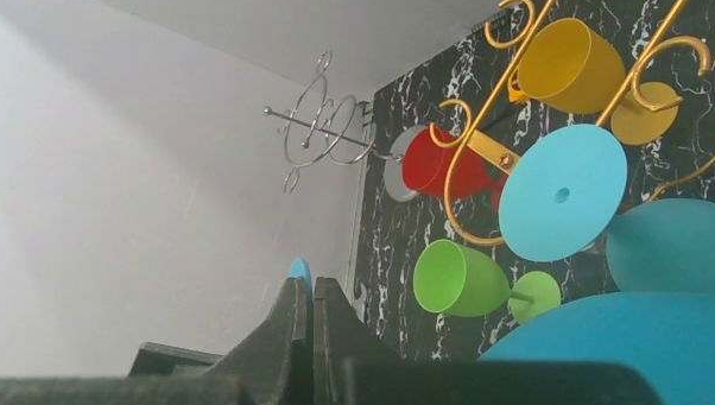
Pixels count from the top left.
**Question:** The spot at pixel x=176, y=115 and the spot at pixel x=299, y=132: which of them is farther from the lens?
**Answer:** The spot at pixel x=299, y=132

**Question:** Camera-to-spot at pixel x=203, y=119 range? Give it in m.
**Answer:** Approximately 1.002 m

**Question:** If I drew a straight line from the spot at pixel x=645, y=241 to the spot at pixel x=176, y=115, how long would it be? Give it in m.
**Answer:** Approximately 0.866 m

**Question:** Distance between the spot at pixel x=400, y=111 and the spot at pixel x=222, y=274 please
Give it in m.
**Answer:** Approximately 0.474 m

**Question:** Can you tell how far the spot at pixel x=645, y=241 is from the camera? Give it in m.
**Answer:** Approximately 0.296 m

